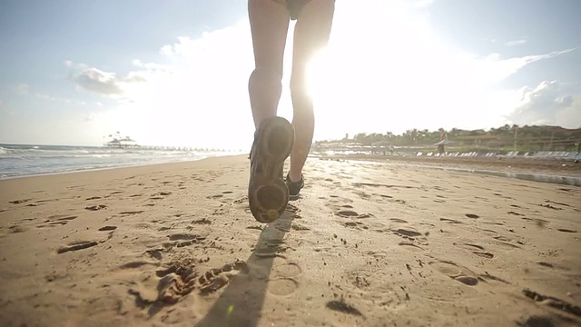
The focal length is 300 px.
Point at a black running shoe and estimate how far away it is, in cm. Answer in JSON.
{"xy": [270, 169], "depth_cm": 76.5}
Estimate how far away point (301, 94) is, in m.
1.073
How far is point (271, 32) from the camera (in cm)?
94.9
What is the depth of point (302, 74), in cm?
107.4
